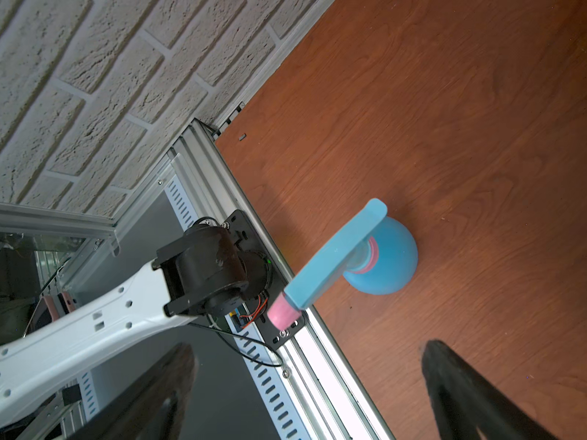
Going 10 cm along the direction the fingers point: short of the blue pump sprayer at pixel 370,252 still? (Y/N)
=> N
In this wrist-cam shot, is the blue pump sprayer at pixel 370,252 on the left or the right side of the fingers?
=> right
